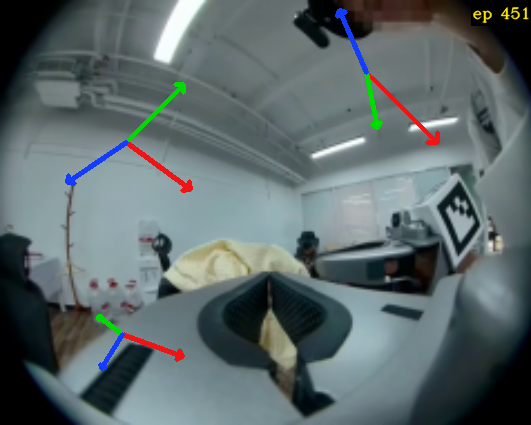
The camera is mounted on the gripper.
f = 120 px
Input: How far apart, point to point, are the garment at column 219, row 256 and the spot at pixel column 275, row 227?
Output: Close to 3.16 m.
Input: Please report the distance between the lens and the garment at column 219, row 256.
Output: Roughly 0.15 m from the viewpoint.
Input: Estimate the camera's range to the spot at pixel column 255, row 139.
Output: About 2.88 m.
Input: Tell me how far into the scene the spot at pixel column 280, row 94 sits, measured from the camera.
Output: 1.93 m or so.
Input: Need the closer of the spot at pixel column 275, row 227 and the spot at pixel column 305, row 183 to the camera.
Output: The spot at pixel column 275, row 227 is the nearer one.
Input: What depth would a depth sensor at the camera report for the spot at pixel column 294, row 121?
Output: Depth: 2.58 m.
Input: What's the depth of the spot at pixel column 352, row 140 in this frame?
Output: It's 1.91 m away.
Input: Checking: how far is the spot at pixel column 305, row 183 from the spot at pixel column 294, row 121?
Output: I'd say 1.89 m.
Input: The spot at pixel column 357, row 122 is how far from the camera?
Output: Estimated at 2.04 m.
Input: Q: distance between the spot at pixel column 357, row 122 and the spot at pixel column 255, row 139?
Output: approx 2.46 m
